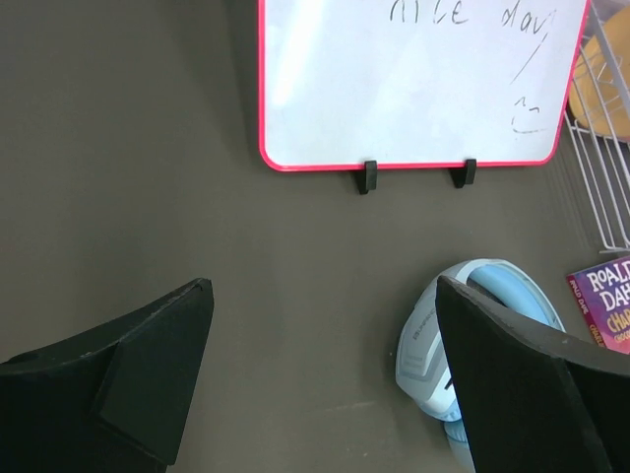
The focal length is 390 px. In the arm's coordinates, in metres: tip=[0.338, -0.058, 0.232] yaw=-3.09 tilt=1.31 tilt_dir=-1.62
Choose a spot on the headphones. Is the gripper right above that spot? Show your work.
Headphones: at (423, 373)
Where the gripper would land: (242, 353)
Error right in the image: about 0.143 m
Error up in the image: about -0.016 m
Image right, in the arm's axes = (cos(yaw), sin(yaw)) = (cos(-3.09), sin(-3.09)) = (-0.999, -0.052)
Image up, in the arm's axes = (-sin(yaw), cos(yaw)) = (0.052, -0.999)
Move = error right * image right + error up * image up = 0.143 * (-0.999, -0.052) + (-0.016) * (0.052, -0.999) = (-0.144, 0.009) m
New position = tip + move = (0.338, -0.058) + (-0.144, 0.009) = (0.194, -0.049) m
Distance to move = sqrt((-0.144)^2 + 0.009^2) = 0.144 m
Lined up (within 0.02 m)? 0.144 >= 0.02, so no
